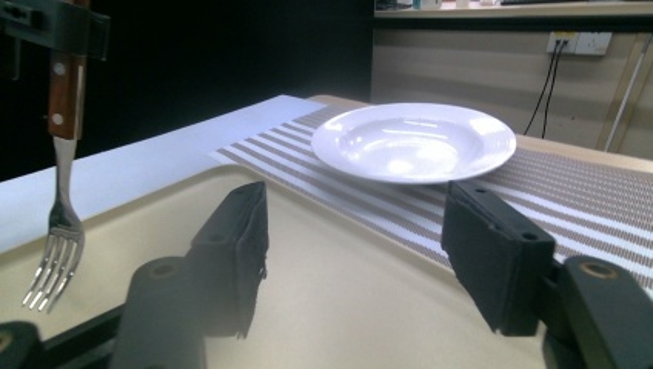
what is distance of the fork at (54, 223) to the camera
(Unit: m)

About 0.210 meters.

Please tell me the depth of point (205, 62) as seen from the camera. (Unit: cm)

About 80.4 centimeters.

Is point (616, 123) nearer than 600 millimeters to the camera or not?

Nope.

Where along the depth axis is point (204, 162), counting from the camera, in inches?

About 16.6 inches.

